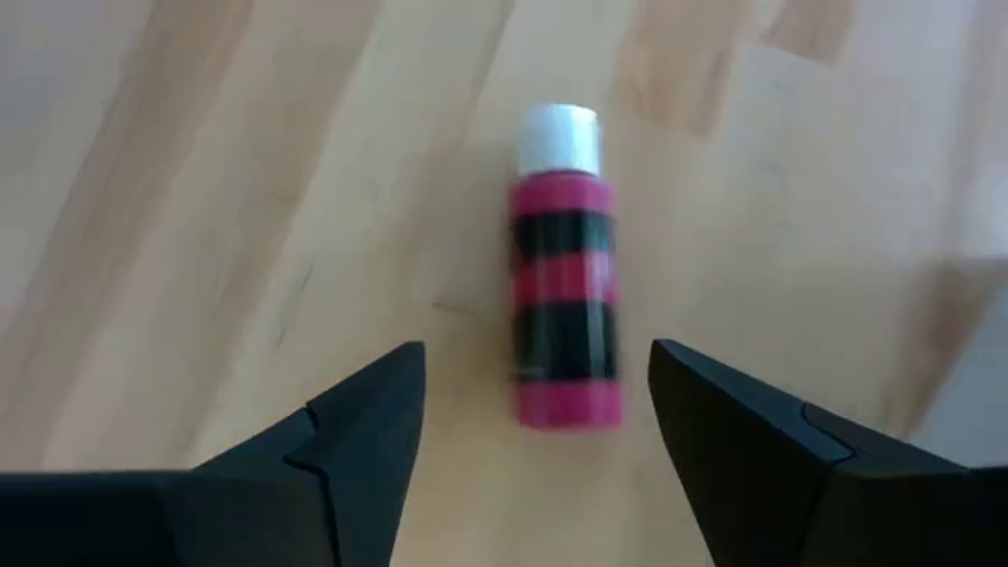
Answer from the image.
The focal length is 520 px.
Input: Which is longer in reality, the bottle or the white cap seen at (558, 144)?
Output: The bottle.
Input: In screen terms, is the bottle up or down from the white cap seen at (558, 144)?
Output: Down.
